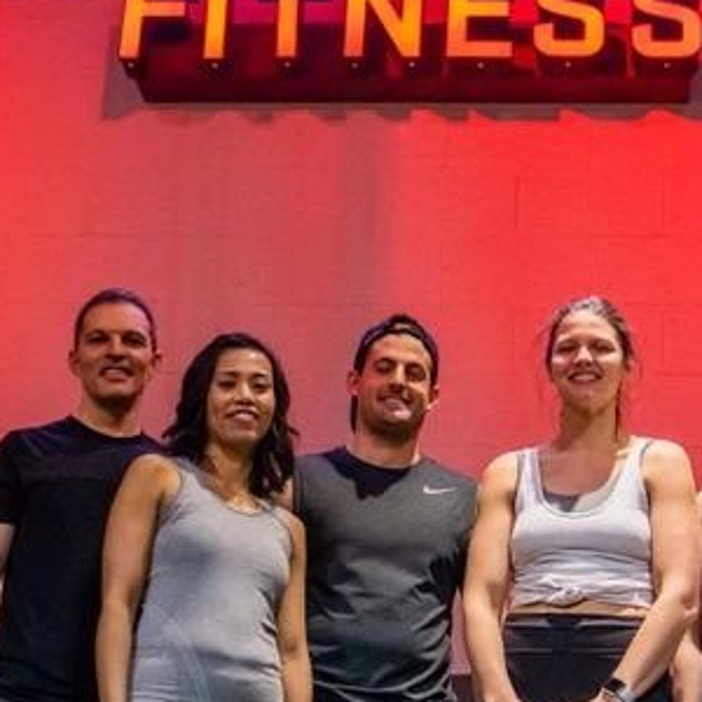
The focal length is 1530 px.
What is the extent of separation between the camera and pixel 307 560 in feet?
10.4

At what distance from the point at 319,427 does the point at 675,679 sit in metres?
1.75

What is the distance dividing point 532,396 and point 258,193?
3.58ft

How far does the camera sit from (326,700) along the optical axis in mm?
3019

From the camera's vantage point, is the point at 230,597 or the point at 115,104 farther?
the point at 115,104

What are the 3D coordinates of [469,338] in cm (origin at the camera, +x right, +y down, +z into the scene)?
(36, -4, 462)

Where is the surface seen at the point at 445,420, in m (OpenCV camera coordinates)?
(0.28, 0.20, 4.54)

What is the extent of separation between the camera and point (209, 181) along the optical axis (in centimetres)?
487

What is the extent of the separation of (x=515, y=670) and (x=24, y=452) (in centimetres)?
116

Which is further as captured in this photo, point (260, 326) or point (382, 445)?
point (260, 326)

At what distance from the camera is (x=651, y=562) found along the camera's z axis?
9.85ft

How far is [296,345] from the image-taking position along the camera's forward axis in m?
4.66

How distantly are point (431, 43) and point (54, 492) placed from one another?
224 cm

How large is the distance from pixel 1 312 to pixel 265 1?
4.26 ft

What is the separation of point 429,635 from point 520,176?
2.07 meters

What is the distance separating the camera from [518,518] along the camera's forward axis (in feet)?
10.2

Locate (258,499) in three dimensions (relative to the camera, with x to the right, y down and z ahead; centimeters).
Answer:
(-18, 30, 312)

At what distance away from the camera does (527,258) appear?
4.67m

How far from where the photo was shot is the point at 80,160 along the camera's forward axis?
4.93 meters

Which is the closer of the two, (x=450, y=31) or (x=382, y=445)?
(x=382, y=445)

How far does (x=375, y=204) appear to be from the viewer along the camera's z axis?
4.78 meters
